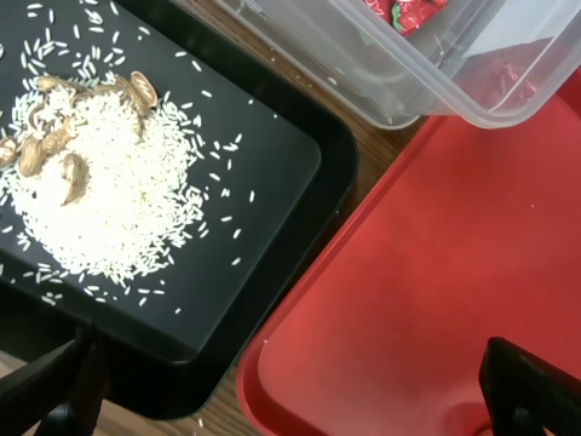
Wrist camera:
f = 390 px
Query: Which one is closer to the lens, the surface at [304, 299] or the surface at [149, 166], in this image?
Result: The surface at [149, 166]
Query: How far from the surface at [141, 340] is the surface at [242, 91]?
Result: Roughly 16.1 cm
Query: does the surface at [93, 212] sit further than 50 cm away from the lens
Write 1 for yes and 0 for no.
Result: 0
